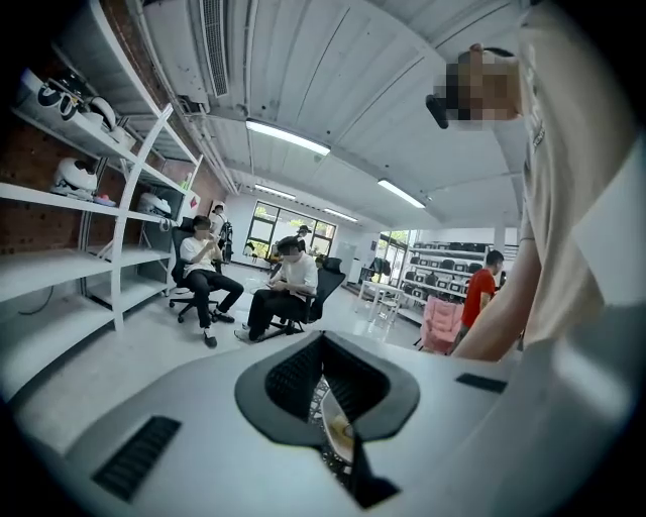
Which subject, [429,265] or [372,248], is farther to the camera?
[372,248]

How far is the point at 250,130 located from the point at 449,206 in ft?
14.467

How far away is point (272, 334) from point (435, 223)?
4663 millimetres

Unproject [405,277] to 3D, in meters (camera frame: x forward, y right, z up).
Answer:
(3.916, 2.310, -0.548)

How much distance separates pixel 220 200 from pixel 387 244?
222.96 inches

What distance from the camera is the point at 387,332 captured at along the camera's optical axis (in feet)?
8.481

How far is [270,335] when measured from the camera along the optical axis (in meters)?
1.514

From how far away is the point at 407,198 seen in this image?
2596mm

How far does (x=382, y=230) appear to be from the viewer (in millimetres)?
4791

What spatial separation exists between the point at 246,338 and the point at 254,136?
327.3cm

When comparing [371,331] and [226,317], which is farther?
[371,331]

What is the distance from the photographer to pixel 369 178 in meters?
2.626

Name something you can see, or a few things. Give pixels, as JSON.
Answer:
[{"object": "pan", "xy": [336, 432]}]

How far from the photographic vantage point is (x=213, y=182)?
11.341ft

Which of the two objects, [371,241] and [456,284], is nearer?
[456,284]

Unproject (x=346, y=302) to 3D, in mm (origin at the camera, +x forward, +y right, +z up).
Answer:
(4047, 671, -1233)

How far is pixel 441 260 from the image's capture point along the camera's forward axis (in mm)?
3070

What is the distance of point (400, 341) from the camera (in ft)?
7.487
